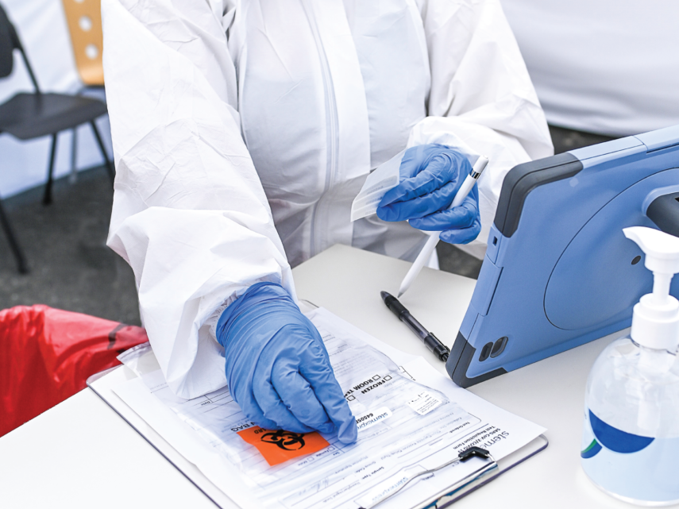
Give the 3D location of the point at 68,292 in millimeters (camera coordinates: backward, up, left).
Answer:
(-2326, -139, 982)

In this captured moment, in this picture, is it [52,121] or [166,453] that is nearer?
[166,453]

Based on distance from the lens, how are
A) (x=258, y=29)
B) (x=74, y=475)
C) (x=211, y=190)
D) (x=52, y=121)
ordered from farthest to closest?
(x=52, y=121)
(x=258, y=29)
(x=211, y=190)
(x=74, y=475)

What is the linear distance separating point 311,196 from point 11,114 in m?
1.92

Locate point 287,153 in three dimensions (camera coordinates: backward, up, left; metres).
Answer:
(-0.96, 0.15, 0.08)

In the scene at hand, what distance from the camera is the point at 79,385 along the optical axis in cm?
98

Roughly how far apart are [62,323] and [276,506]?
61 cm

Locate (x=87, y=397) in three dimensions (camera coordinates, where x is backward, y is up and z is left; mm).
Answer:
(-667, -149, 262)

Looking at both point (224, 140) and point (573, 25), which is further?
point (573, 25)

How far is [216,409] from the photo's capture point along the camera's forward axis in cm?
64

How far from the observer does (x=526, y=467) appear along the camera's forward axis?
559 millimetres

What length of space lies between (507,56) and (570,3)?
514mm

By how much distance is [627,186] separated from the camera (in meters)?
0.54

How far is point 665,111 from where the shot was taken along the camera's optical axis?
4.57 ft

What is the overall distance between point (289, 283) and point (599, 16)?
1.08 metres

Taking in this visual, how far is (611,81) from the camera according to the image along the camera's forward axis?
143 cm

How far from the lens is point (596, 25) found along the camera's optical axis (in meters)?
1.40

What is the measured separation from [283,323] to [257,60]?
0.47 meters

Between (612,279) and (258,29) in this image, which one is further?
(258,29)

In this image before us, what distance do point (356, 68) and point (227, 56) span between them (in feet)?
0.62

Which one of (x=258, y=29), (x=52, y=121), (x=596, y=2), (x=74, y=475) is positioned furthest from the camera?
(x=52, y=121)

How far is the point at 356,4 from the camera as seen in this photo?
0.97 meters

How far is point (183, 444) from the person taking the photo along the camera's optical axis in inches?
23.3
